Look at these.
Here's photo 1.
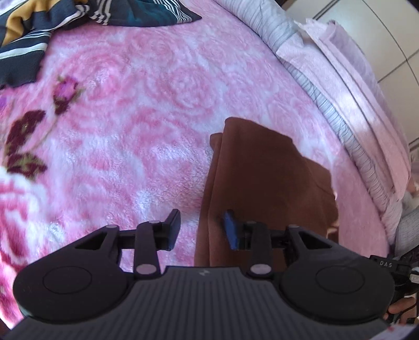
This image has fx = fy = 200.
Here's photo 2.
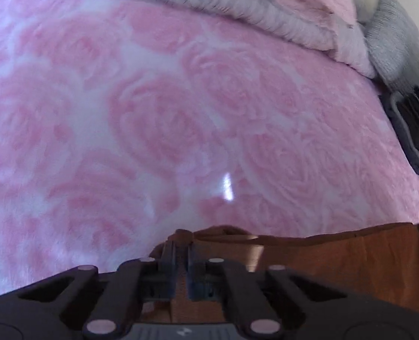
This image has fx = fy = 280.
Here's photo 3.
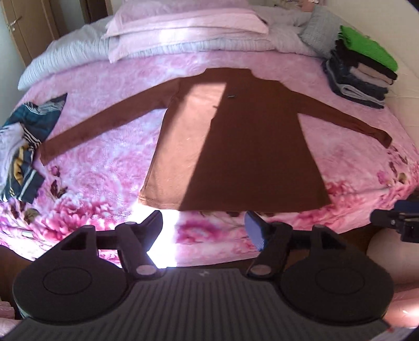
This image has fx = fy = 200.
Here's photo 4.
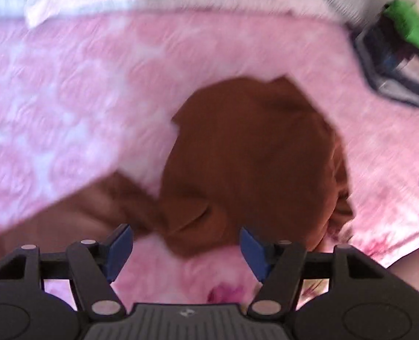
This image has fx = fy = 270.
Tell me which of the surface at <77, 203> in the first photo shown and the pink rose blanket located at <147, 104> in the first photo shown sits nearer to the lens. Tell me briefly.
I'd say the surface at <77, 203> in the first photo shown.
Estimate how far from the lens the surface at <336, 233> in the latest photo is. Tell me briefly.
I'd estimate 517 mm.
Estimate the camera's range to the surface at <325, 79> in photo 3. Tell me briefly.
The camera is 724 mm from the surface at <325, 79> in photo 3.
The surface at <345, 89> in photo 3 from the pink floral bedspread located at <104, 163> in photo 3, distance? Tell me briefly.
Straight line: 951 mm.
